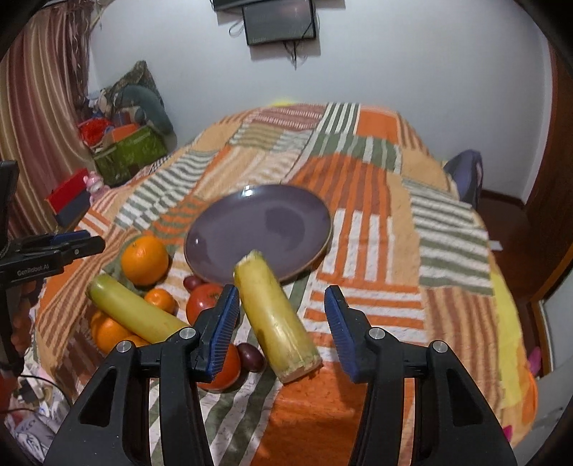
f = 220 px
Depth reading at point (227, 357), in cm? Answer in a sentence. The camera's distance to point (227, 357) comes out to 13.9 centimetres.
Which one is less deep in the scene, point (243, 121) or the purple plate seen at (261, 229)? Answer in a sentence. Of point (243, 121) and the purple plate seen at (261, 229), the lower depth value goes to the purple plate seen at (261, 229).
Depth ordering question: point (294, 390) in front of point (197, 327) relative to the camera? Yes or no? No.
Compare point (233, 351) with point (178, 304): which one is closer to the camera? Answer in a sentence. For point (233, 351) versus point (178, 304), closer to the camera is point (233, 351).
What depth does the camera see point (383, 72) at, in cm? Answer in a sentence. By my estimate, point (383, 72) is 89.4 centimetres from the camera.
